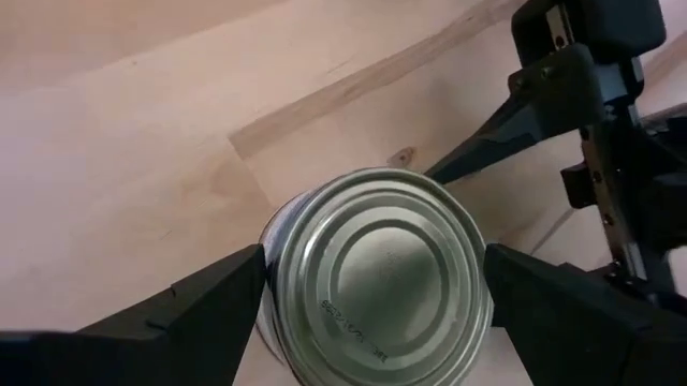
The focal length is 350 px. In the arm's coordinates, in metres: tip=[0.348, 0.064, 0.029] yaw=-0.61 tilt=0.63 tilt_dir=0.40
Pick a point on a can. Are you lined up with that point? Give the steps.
Can: at (375, 280)
Where the gripper would land if lowered straight down: (370, 256)
Error right in the image ≈ 0.002 m
Error up in the image ≈ -0.007 m
Image right, in the arm's axes = (cos(yaw), sin(yaw)) = (cos(-0.61), sin(-0.61)) = (0.820, -0.573)
Image up, in the arm's axes = (-sin(yaw), cos(yaw)) = (0.573, 0.820)
Move = error right · image right + error up · image up = 0.002 · (0.820, -0.573) + (-0.007) · (0.573, 0.820) = (-0.002, -0.007) m
Target = tip + move = (0.348, 0.064) + (-0.002, -0.007) = (0.346, 0.057) m
Length of the move = √((-0.002)² + (-0.007)²) = 0.007 m
Lined up (within 0.02 m)? 0.007 < 0.02, so yes
